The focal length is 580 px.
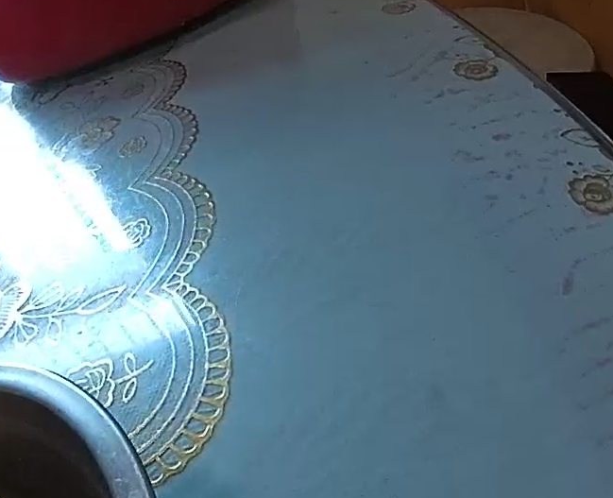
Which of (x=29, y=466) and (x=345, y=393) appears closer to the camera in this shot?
(x=29, y=466)

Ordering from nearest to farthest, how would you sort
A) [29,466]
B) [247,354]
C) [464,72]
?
[29,466] < [247,354] < [464,72]

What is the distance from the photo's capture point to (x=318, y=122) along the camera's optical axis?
32.4 cm

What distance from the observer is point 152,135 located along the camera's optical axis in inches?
14.37

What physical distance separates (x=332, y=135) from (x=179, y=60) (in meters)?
0.205

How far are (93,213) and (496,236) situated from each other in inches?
8.48

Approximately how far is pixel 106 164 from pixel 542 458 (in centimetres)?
30.1

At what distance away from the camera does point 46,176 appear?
1.222 ft

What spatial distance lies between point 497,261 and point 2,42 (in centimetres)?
48.6

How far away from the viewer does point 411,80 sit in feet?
1.107

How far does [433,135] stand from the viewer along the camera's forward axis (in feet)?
0.956

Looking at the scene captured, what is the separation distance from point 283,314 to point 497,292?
8.3cm

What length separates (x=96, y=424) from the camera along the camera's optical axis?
0.434 ft

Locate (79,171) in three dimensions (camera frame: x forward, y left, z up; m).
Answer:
(0.360, 0.144, 0.056)

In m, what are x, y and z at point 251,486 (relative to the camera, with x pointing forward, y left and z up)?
(0.175, 0.017, -0.076)

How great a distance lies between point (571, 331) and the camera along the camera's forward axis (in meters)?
0.192

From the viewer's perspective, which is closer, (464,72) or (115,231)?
(115,231)

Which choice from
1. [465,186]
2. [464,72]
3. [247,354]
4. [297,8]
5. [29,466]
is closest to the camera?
[29,466]

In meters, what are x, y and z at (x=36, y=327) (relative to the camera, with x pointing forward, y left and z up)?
(0.260, 0.131, -0.034)

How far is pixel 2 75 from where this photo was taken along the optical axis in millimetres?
511

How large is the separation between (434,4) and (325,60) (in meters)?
0.117

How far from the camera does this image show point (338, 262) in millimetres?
240

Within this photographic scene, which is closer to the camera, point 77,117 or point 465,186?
point 465,186
